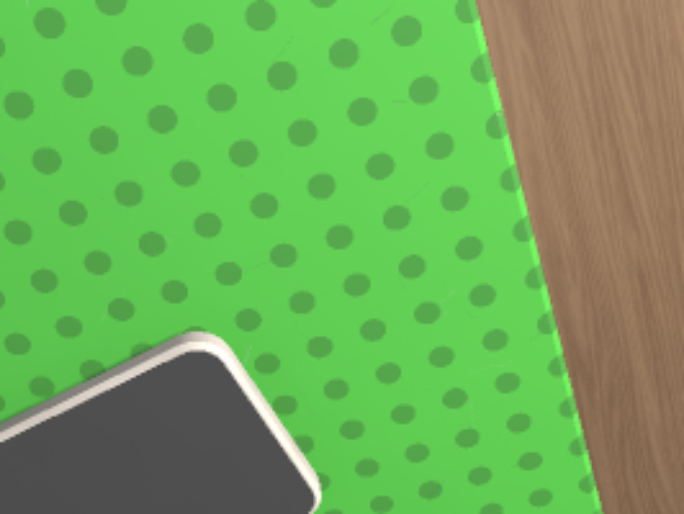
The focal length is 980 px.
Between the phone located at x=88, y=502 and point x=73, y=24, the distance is 145 millimetres.
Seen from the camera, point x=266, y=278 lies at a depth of 272 millimetres.
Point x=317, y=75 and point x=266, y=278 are 59 millimetres apart.
